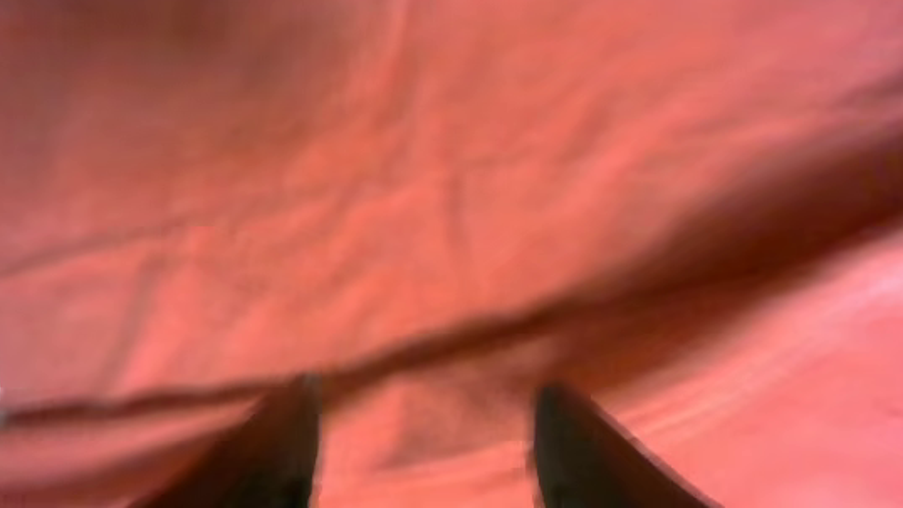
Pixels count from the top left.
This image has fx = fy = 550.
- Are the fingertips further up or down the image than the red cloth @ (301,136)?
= down
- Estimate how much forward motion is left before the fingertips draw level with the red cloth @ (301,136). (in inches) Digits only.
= 4.1
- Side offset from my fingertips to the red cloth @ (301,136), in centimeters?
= 4.2 left
